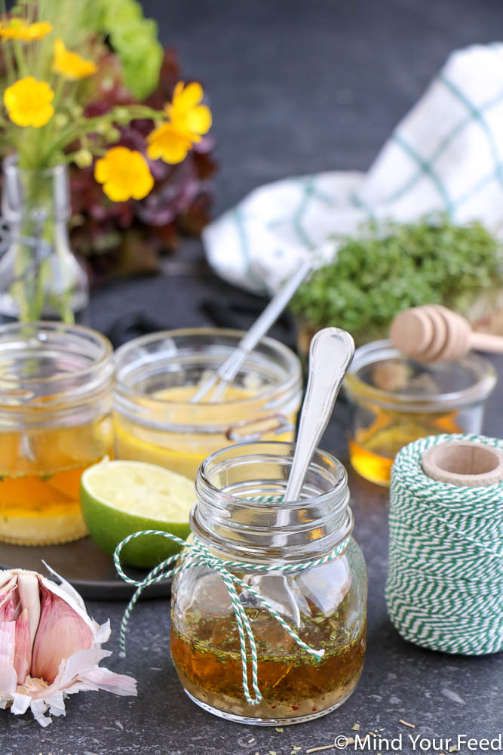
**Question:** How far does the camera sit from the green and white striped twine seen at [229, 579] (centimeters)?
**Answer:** Roughly 53.1 centimeters.

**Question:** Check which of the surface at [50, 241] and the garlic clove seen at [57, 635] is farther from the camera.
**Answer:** My answer is the surface at [50, 241].

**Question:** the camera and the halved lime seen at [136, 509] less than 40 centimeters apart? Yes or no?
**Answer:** no

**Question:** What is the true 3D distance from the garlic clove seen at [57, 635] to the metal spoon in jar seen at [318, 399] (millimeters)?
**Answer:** Roughly 127 millimeters in a straight line.

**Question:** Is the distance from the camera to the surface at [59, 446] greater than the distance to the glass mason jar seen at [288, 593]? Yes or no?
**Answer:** yes

